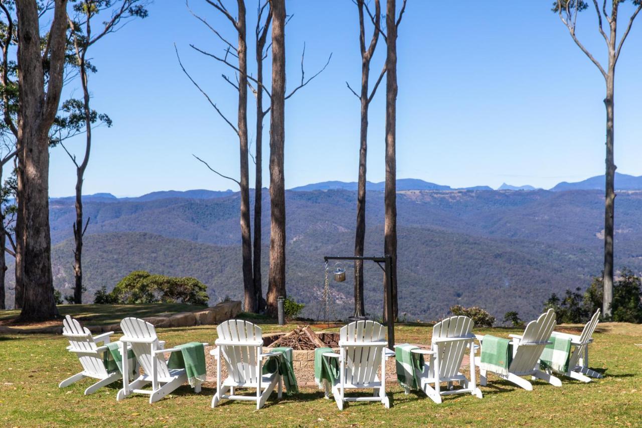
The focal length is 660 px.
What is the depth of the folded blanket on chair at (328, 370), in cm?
637.5
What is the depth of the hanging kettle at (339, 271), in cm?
853.1
